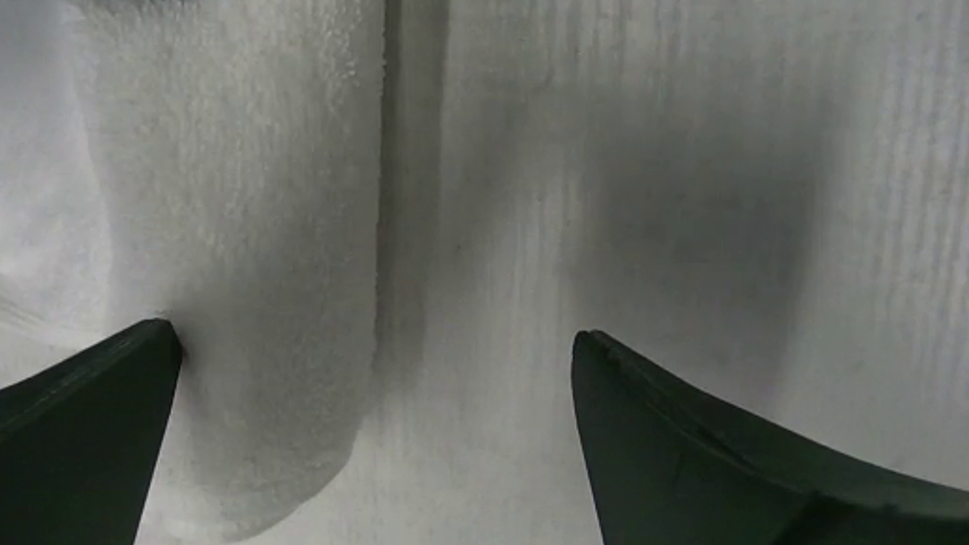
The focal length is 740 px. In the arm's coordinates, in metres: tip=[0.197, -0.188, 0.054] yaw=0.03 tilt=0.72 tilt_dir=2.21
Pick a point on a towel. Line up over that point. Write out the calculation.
Towel: pixel (164, 155)
Spot straight below the gripper: (452, 281)
Offset right in the picture ≈ -0.038 m
Offset up in the picture ≈ 0.037 m
Picture right, in the arm's axes = (cos(yaw), sin(yaw)) = (cos(0.03), sin(0.03)) = (1.000, 0.030)
Picture up, in the arm's axes = (-sin(yaw), cos(yaw)) = (-0.030, 1.000)
Move = offset right × picture right + offset up × picture up = -0.038 × (1.000, 0.030) + 0.037 × (-0.030, 1.000) = (-0.039, 0.036) m
Target = tip + move = (0.197, -0.188) + (-0.039, 0.036) = (0.158, -0.152) m
Length of the move = √((-0.039)² + 0.036²) = 0.053 m
Lined up before the move (within 0.02 m)? 0.053 ≥ 0.02, so no
